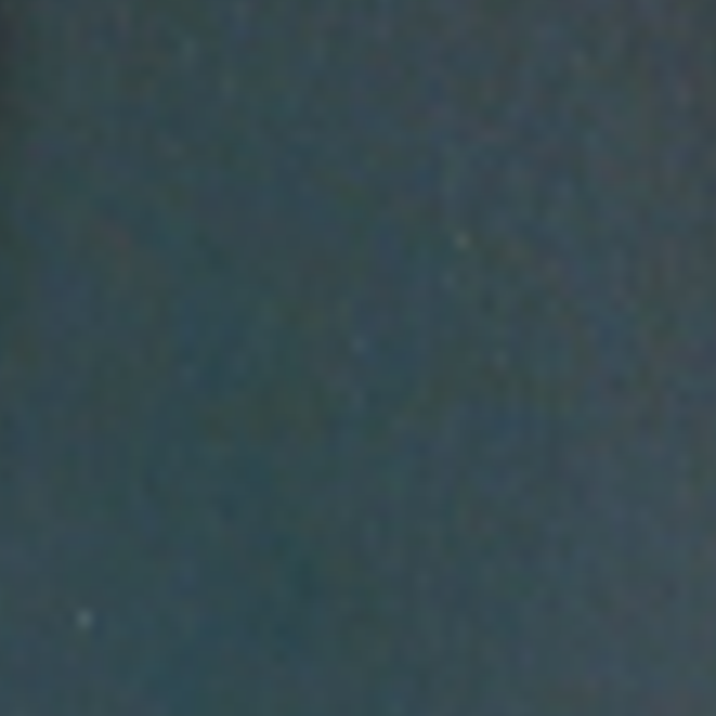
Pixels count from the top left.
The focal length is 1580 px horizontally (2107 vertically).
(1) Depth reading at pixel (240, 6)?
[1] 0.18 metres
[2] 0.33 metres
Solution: 2
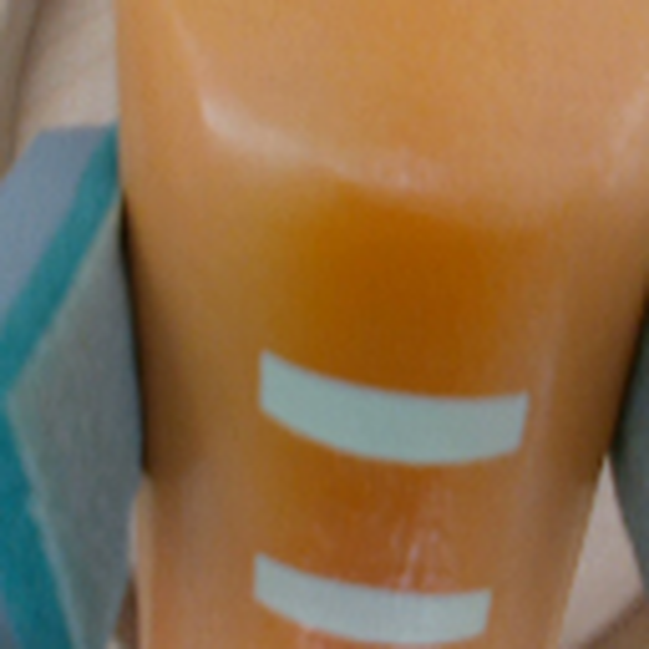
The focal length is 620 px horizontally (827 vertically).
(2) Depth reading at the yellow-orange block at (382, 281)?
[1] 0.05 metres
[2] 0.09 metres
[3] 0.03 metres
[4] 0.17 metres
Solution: 1
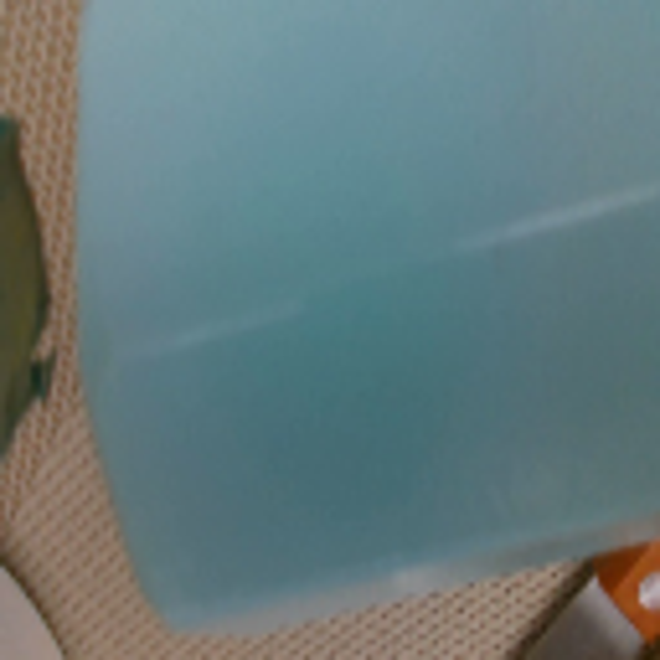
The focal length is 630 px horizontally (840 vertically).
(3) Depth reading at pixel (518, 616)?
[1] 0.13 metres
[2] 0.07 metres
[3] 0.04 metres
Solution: 1
